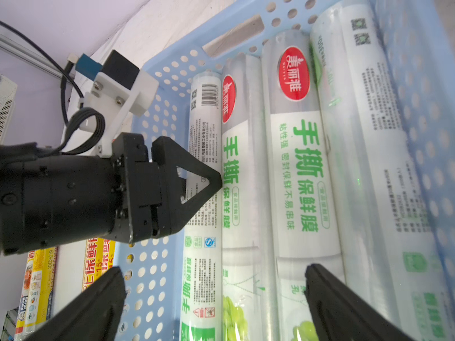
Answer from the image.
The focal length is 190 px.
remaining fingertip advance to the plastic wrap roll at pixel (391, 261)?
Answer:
1.5 cm
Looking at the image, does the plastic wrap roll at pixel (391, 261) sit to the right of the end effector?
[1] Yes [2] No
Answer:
1
